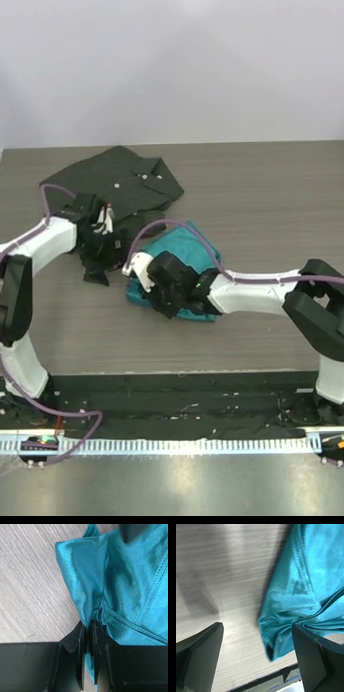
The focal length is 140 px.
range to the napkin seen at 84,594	0.12 meters
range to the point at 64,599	0.15 meters
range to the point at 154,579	0.14 meters
